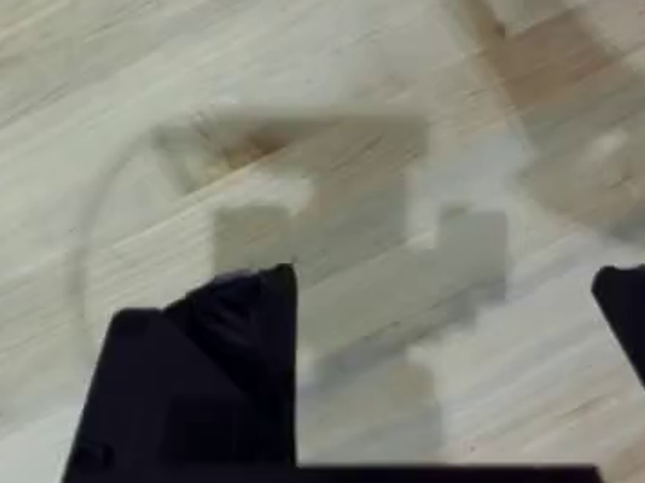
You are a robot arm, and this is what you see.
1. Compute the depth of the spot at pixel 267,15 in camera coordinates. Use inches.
~16.7 inches
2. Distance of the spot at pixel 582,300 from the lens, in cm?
~45.8 centimeters
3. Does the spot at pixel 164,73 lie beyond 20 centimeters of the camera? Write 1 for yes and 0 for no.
1
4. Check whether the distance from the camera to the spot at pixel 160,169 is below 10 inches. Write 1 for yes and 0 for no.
0
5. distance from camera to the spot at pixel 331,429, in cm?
~45.1 centimeters
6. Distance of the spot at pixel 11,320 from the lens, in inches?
~16.9 inches
